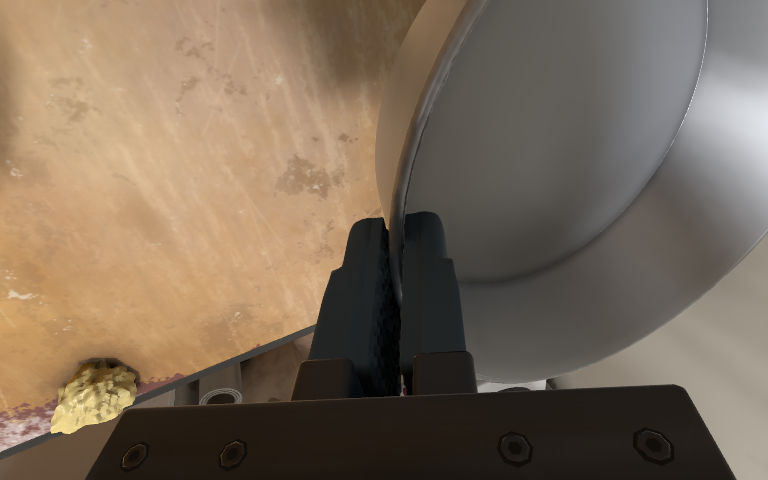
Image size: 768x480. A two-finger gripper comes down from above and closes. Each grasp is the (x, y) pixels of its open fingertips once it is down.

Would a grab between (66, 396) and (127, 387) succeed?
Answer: No

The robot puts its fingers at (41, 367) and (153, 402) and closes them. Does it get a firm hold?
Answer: Yes

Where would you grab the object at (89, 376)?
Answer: [[41, 386], [152, 389]]

